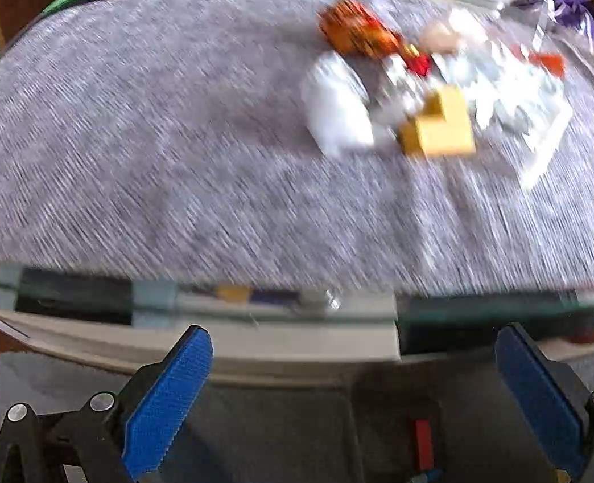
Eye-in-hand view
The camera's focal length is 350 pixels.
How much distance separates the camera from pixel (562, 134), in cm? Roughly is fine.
About 23 centimetres.
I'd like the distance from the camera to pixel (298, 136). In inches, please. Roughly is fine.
The camera is 8 inches from pixel (298, 136).
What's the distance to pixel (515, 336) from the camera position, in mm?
It's about 85 millimetres away.
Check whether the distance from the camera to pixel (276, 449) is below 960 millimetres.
yes
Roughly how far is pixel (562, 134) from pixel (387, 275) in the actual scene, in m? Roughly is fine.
Close to 0.22 metres.
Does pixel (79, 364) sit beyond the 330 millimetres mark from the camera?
yes
